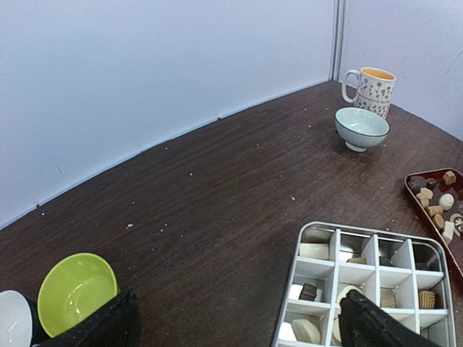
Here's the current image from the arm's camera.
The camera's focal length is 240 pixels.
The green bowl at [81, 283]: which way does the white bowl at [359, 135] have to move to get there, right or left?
left
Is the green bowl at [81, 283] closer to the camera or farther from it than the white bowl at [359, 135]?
closer
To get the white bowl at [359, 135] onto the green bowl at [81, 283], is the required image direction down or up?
down
